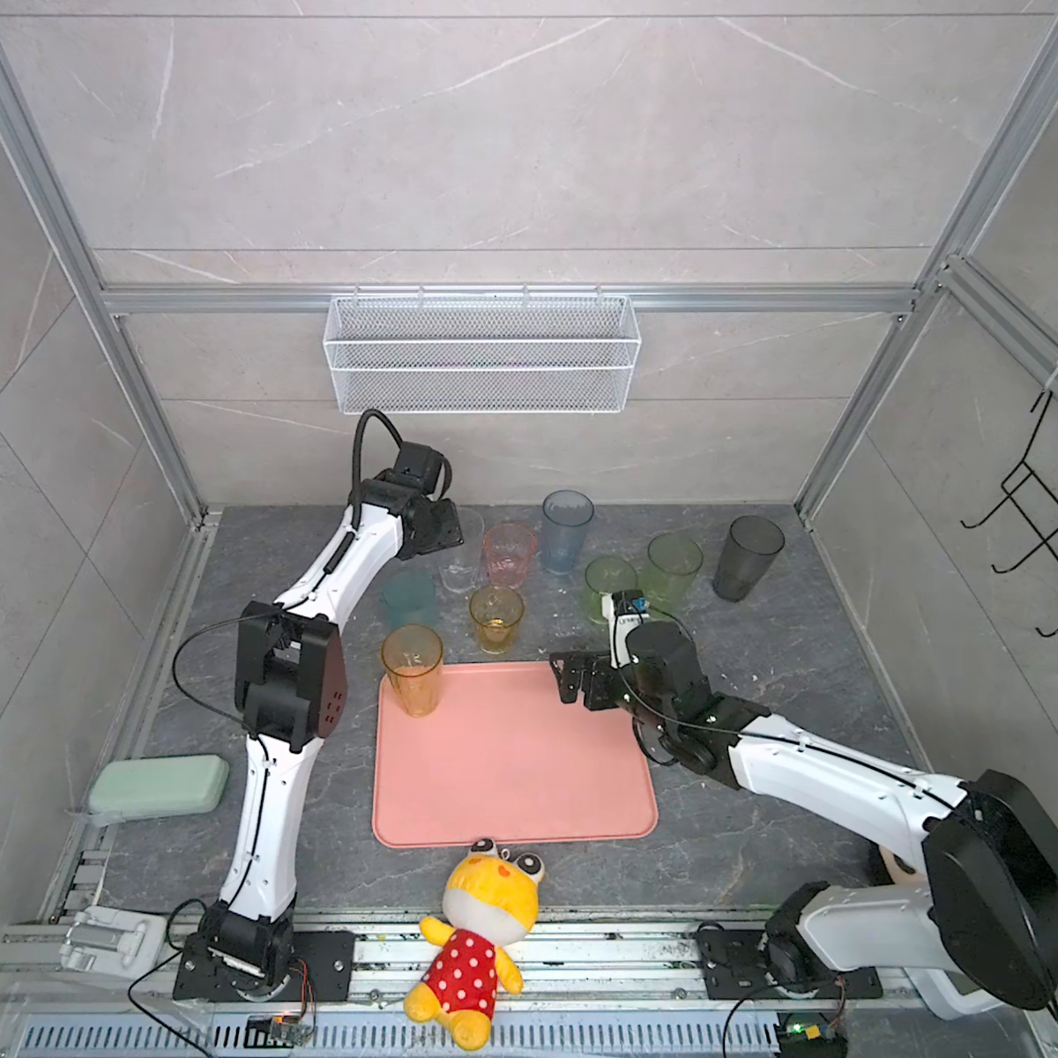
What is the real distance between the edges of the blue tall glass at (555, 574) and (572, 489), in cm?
15.3
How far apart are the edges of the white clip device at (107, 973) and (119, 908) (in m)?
0.067
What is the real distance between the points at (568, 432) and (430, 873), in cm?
74.8
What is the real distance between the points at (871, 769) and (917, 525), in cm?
63.9
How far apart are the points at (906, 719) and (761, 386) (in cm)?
58.0
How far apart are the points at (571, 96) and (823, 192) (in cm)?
36.6
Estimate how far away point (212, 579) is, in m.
1.137
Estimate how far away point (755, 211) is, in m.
0.866
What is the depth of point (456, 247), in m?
0.893
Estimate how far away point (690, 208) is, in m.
0.859
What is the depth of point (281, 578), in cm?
113.0
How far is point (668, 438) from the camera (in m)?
1.156
